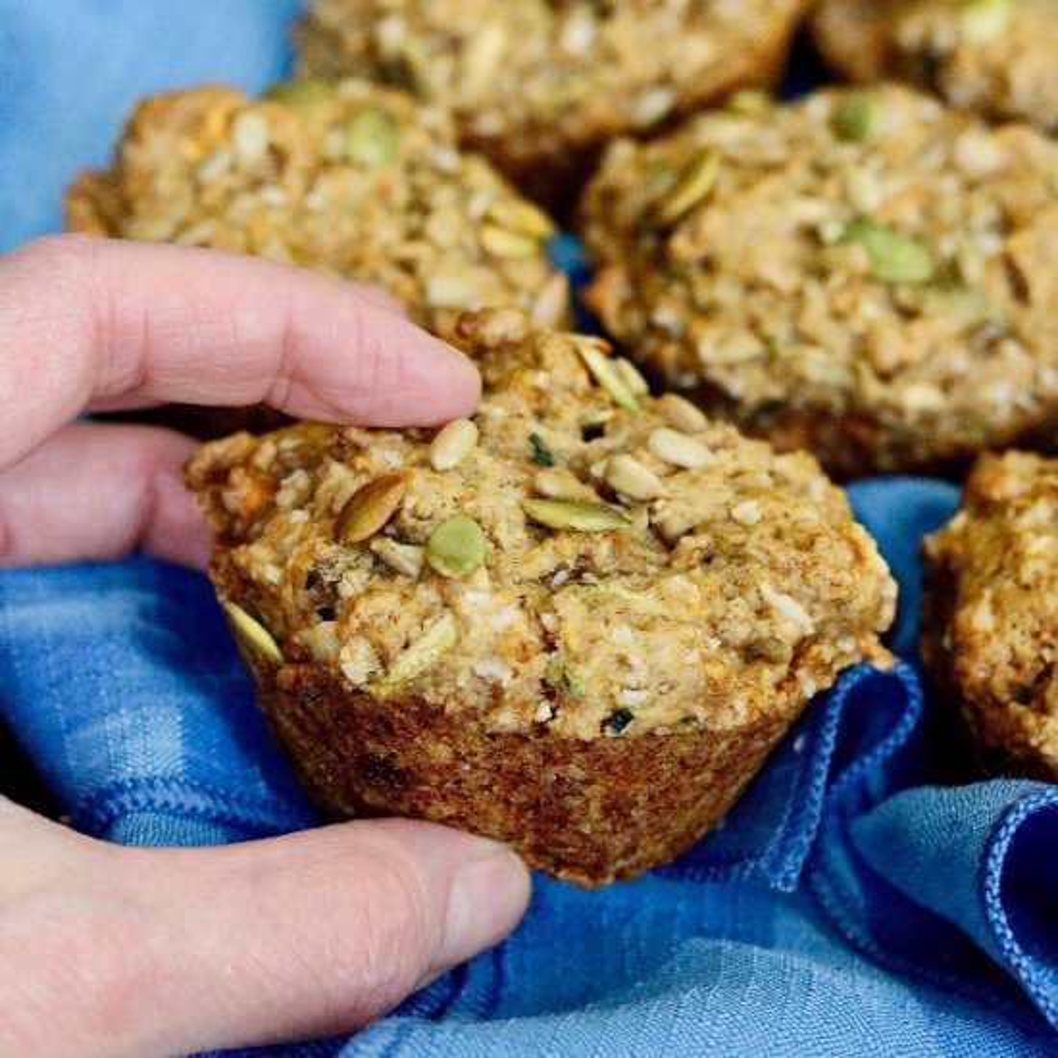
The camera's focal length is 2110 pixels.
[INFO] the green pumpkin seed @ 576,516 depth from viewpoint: 8.7 in
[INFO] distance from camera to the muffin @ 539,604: 8.5 in
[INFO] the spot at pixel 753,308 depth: 10.5 in
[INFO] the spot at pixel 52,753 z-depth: 9.4 in
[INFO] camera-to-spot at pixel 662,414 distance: 9.6 in
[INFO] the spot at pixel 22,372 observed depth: 8.6 in
